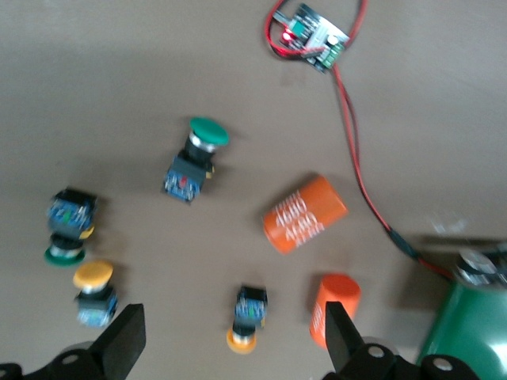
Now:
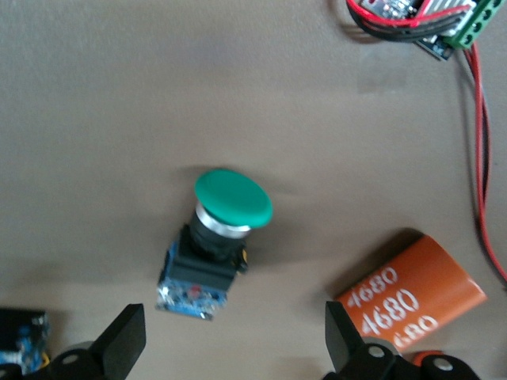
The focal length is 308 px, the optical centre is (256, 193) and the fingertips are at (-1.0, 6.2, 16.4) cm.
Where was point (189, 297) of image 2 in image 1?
[179, 186]
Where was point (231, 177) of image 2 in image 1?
[210, 121]
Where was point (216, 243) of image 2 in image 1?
[197, 153]
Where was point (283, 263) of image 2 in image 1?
[235, 185]
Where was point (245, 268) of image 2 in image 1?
[212, 176]
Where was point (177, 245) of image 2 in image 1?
[176, 156]
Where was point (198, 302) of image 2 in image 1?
[184, 190]
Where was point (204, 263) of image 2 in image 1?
[190, 163]
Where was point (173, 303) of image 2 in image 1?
[170, 189]
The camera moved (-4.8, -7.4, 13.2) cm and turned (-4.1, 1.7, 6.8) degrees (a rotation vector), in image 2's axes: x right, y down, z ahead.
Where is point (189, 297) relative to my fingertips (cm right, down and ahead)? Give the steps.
Same point in image 1: (179, 186)
Lens distortion: small
Without the rotation = (179, 186) rotated by (4.1, -1.7, -6.8) degrees = (167, 174)
Parallax in y = 174 - 297 = -123 px
Pixels from centre = 174 - 193 = -19 px
Depth = (focal length * move down - pixels from centre * move ahead) / parallax = (308 * (-7.4) - (-19) * 13.2) / (-123) = (-2279.2 - (-250.8)) / (-123) = -2028.4 / (-123) = 16.5 cm
Right of the camera = (x - centre x) * depth / focal length = (189 - 256) * 16.5 / 308 = -3.6 cm
Down from the camera = (y - centre y) * depth / focal length = (297 - 193) * 16.5 / 308 = 5.6 cm
From the fingertips = (right, down, depth) - fingertips = (-3.6, 5.6, 16.5) - (-1.0, 6.2, 16.4) = (-2.6, -0.6, 0.1) cm
Is that point where the fingertips would close? maybe
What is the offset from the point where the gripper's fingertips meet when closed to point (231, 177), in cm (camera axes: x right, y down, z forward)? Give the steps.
Same point in image 1: (210, 121)
Lens distortion: small
Without the rotation = (210, 121) rotated by (4.1, -1.7, -6.8) degrees = (190, 104)
Parallax in y = 104 - 177 = -73 px
Pixels from centre = 104 - 193 = -89 px
Depth = (focal length * move down - pixels from centre * move ahead) / parallax = (308 * (-7.4) - (-89) * 13.2) / (-73) = (-2279.2 - (-1174.8)) / (-73) = -1104.4 / (-73) = 15.1 cm
Right of the camera = (x - centre x) * depth / focal length = (231 - 256) * 15.1 / 308 = -1.2 cm
Down from the camera = (y - centre y) * depth / focal length = (177 - 193) * 15.1 / 308 = -0.8 cm
From the fingertips = (right, down, depth) - fingertips = (-1.2, -0.8, 15.1) - (-1.0, 6.2, 16.4) = (-0.2, -7.0, -1.3) cm
Is that point where the fingertips would close? no
